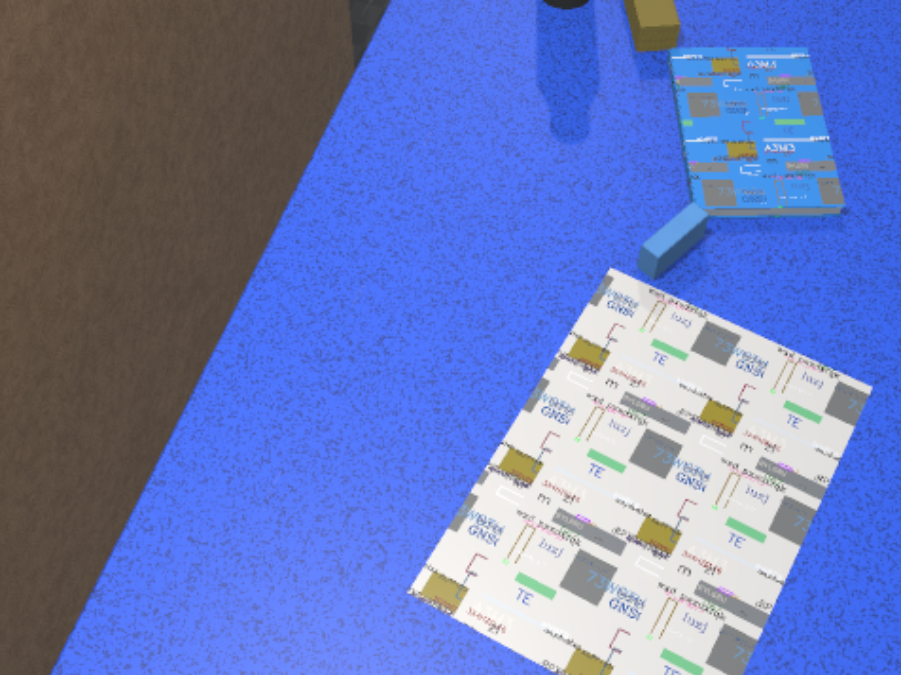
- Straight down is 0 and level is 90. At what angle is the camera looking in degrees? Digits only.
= 33
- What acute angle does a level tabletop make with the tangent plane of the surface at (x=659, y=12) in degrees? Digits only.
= 0
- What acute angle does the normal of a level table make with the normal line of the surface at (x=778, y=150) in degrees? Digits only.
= 0
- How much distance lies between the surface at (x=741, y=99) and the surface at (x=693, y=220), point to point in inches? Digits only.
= 5.9
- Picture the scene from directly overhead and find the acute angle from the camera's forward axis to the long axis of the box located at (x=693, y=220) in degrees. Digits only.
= 46
